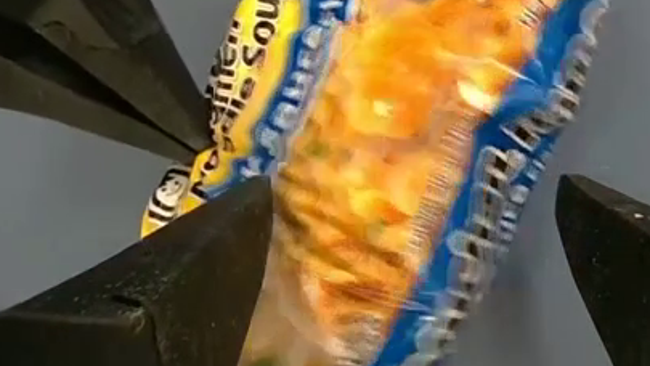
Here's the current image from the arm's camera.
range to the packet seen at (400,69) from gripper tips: 0.03 m.
